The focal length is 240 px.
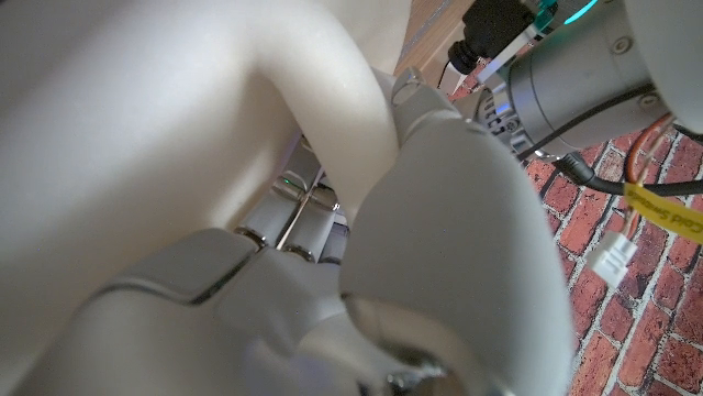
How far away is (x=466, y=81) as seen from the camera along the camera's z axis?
2.189 ft

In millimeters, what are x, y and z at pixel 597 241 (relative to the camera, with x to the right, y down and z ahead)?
(549, 73, 556)

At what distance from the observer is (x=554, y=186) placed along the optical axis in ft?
1.935

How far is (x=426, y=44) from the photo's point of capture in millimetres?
415

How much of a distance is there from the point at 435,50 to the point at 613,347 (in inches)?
25.93

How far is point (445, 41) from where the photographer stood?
48.7cm

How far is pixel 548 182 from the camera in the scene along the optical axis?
0.593 m

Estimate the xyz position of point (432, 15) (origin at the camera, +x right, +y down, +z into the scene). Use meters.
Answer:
(0.115, -0.265, 0.367)

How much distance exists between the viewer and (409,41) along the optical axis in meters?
0.353

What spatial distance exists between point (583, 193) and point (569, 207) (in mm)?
54

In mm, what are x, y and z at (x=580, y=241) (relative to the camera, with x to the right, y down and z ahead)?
(510, 73, 554)

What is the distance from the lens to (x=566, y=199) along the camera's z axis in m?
0.581

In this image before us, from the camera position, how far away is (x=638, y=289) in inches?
20.81

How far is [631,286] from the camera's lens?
1.739 ft
